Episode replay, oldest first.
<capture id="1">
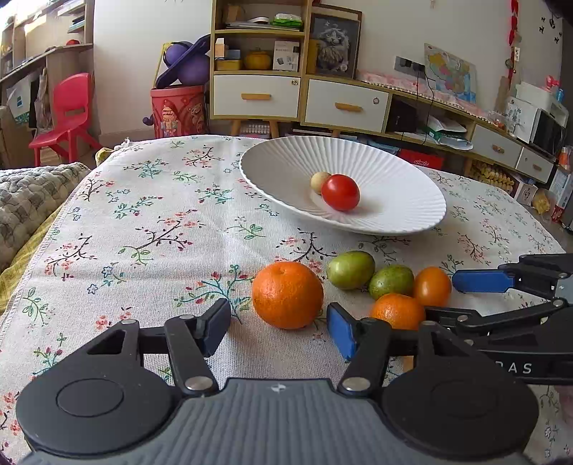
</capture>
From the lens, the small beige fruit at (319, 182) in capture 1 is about 10.4 inches away.
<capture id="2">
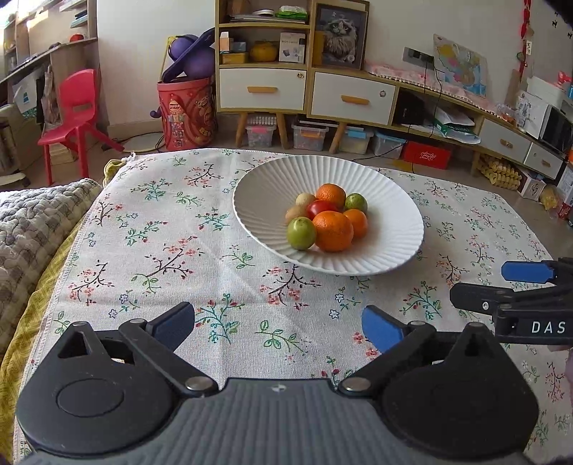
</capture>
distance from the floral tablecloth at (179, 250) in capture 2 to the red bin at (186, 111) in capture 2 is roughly 39.4 inches
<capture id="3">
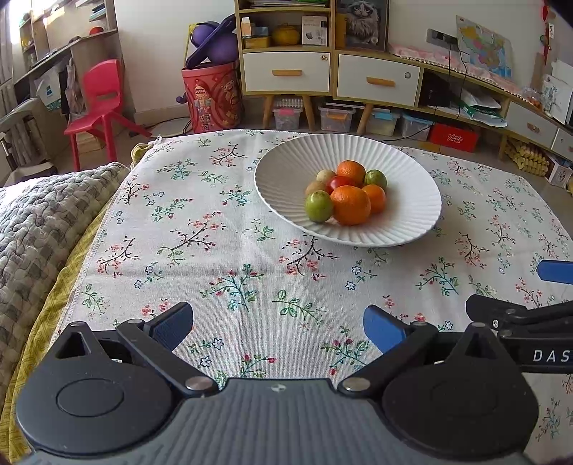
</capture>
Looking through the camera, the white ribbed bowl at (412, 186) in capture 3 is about 11.2 inches away.
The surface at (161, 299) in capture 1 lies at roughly 6.3 inches from the camera.
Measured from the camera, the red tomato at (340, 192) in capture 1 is 9.4 inches away.
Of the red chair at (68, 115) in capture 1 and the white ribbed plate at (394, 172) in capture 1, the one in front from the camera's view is the white ribbed plate.
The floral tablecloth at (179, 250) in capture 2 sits 10.3 inches from the camera.
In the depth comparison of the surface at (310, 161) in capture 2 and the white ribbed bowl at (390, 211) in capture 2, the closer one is the white ribbed bowl at (390, 211) in capture 2.
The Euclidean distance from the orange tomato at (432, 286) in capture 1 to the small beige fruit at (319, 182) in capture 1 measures 6.1 inches.
